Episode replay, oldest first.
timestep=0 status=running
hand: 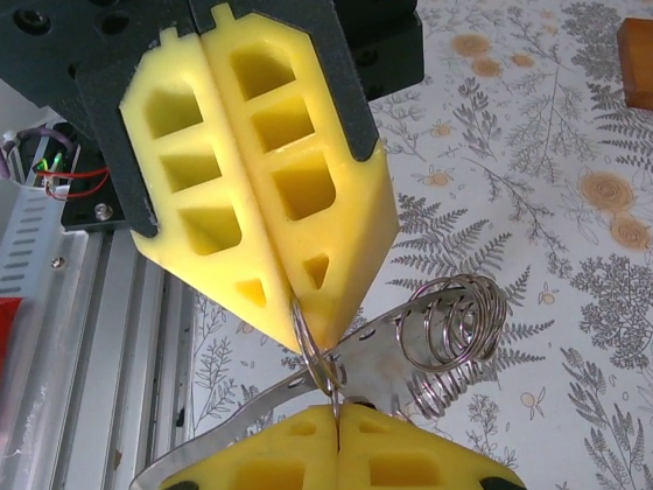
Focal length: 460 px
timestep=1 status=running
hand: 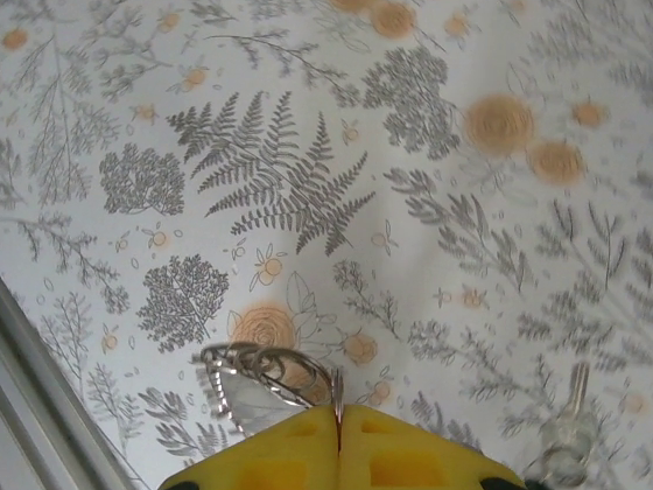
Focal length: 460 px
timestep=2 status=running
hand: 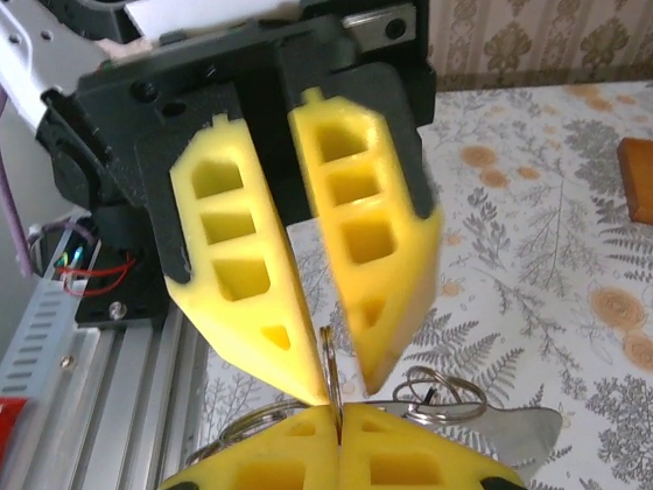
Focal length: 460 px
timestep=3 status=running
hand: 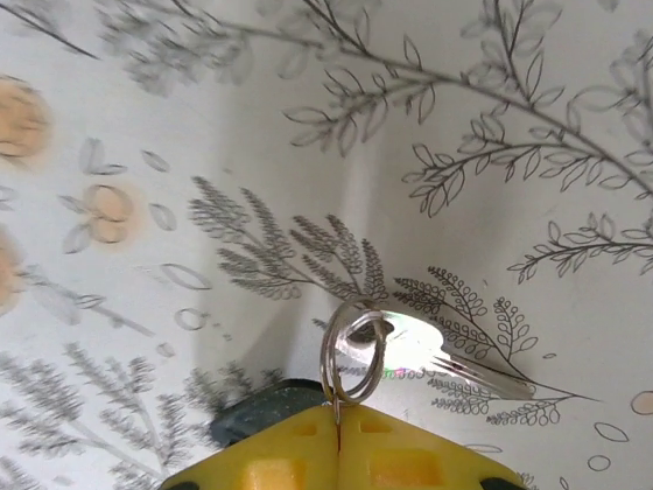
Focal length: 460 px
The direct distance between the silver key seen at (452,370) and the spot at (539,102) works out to 6.4 centimeters.
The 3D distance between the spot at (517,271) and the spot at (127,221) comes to 8.7 centimeters.
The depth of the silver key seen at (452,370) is 11.2 centimeters.
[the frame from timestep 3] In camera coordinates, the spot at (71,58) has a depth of 8.8 centimeters.
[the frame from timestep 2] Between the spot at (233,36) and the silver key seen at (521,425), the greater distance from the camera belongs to the silver key seen at (521,425).
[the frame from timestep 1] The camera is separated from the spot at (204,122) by 32.0 centimeters.
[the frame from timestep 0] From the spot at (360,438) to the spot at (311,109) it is 5.8 centimeters.
